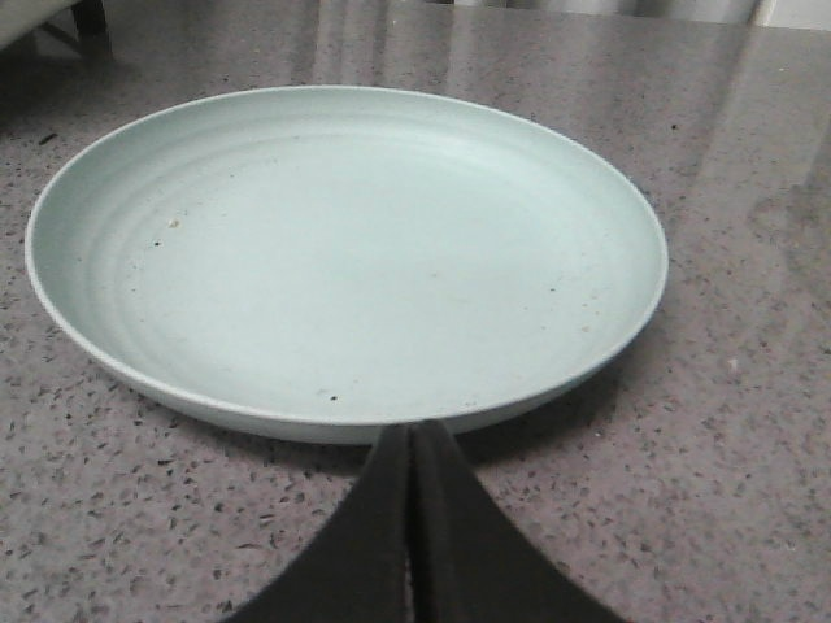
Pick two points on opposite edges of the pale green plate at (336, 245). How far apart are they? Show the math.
Actual size ~ 18.5 cm
Opposite edges: (26, 264), (668, 264)
Size in pixels = 668 - 26 = 642 px
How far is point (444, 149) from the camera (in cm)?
29.1
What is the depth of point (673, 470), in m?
0.17
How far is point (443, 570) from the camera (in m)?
0.07
